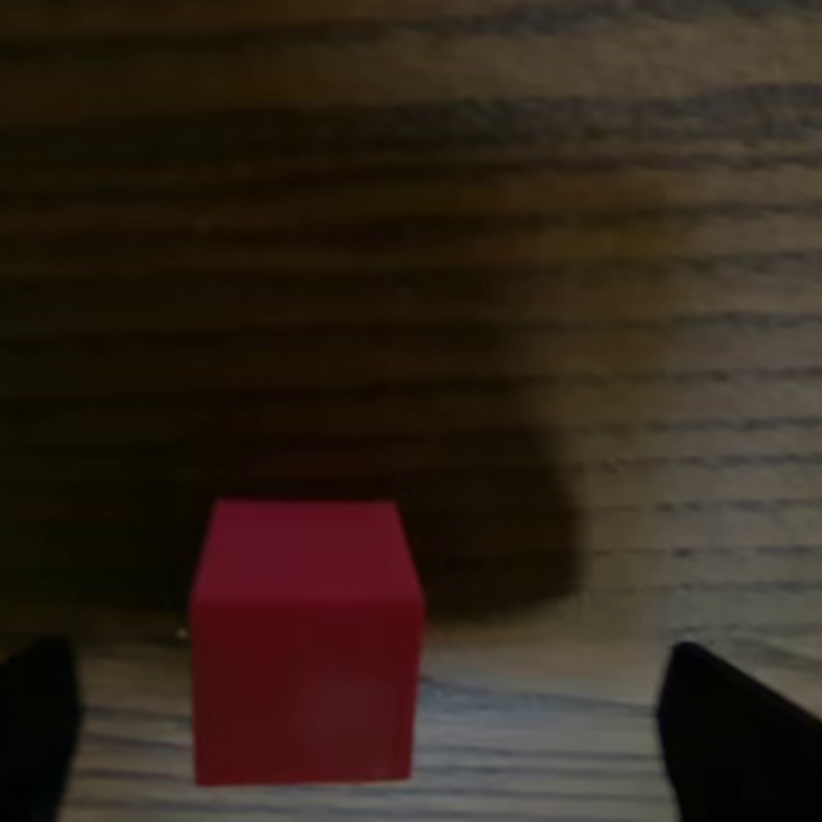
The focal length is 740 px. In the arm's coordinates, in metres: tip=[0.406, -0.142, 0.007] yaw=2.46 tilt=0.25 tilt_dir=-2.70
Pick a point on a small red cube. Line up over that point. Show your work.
Small red cube: at (309, 647)
Spot straight below the gripper: (361, 685)
Offset right in the image ≈ -0.007 m
Offset up in the image ≈ 0.015 m
Image right, in the arm's axes = (cos(yaw), sin(yaw)) = (cos(2.46), sin(2.46)) = (-0.777, 0.630)
Image up, in the arm's axes = (-sin(yaw), cos(yaw)) = (-0.630, -0.777)
Move = offset right × image right + offset up × image up = -0.007 × (-0.777, 0.630) + 0.015 × (-0.630, -0.777) = (-0.004, -0.016) m
Goal = tip + move = (0.406, -0.142) + (-0.004, -0.016) = (0.402, -0.158) m
Distance to move = √((-0.004)² + (-0.016)²) = 0.016 m
Lined up already (within 0.02 m)? 0.016 < 0.02, so yes
